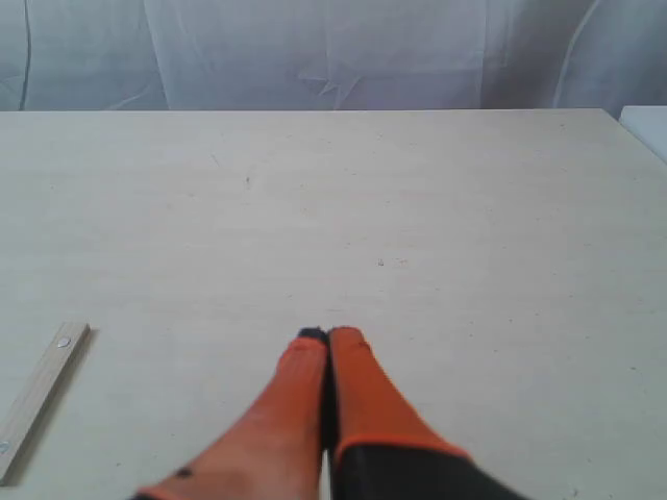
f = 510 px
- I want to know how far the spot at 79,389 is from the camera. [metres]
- 0.318 m.
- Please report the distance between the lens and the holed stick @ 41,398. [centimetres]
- 31.3 cm.
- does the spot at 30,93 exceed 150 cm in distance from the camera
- No.
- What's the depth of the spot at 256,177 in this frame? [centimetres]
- 53.2 cm.
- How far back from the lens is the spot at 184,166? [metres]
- 0.553 m.
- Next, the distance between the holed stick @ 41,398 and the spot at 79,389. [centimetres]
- 2.2 cm.
